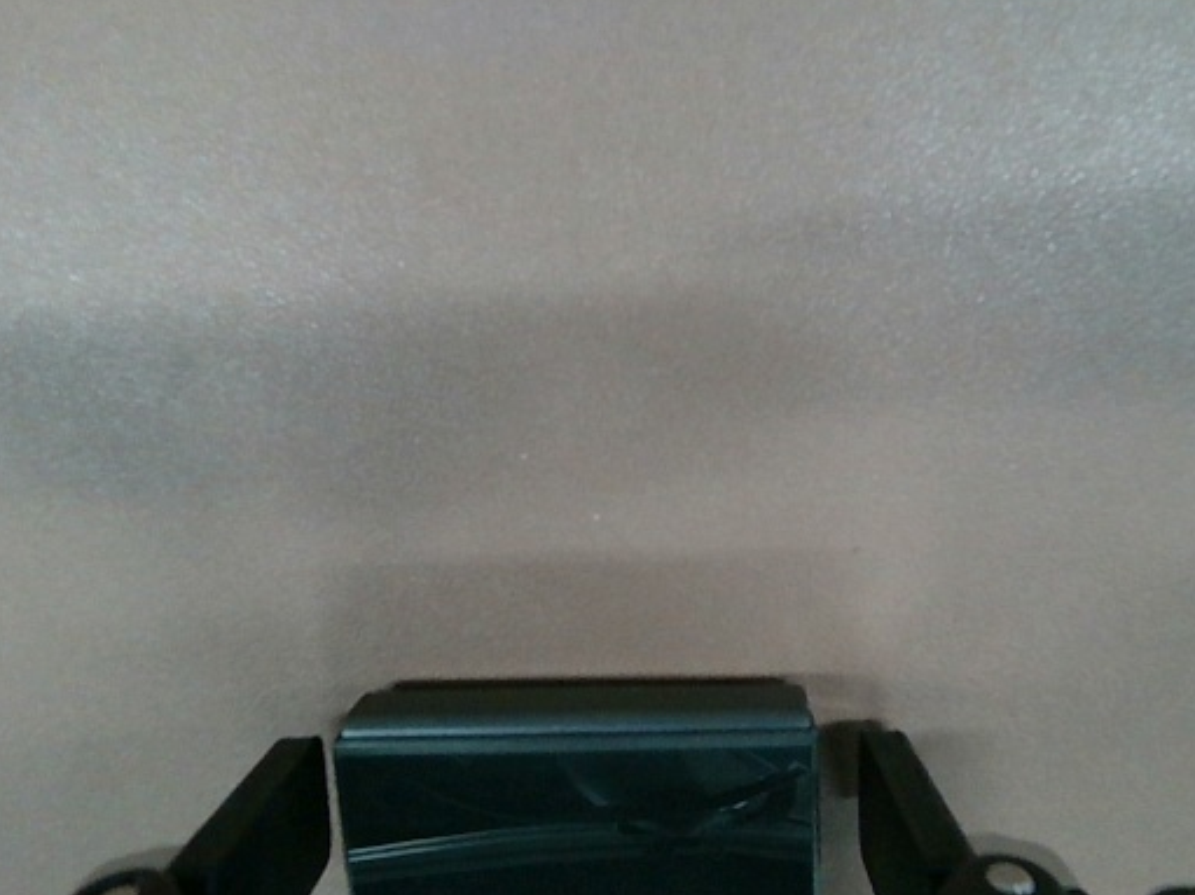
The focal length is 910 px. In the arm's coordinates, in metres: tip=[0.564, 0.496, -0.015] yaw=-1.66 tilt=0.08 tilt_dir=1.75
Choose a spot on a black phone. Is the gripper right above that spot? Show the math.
Black phone: pixel (574, 816)
Spot straight below the gripper: (594, 751)
Error right in the image ≈ 0.001 m
Error up in the image ≈ 0.008 m, after correcting for the viewing angle (in raw pixels, the point is below the landing spot)
Image right, in the arm's axes = (cos(yaw), sin(yaw)) = (cos(-1.66), sin(-1.66)) = (-0.089, -0.996)
Image up, in the arm's axes = (-sin(yaw), cos(yaw)) = (0.996, -0.089)
Move = error right * image right + error up * image up = 0.001 * (-0.089, -0.996) + 0.008 * (0.996, -0.089) = (0.008, -0.002) m
New position = tip + move = (0.564, 0.496) + (0.008, -0.002) = (0.572, 0.494) m
Distance to move = sqrt(0.008^2 + (-0.002)^2) = 0.008 m
Lined up (within 0.02 m)? 0.008 < 0.02, so yes
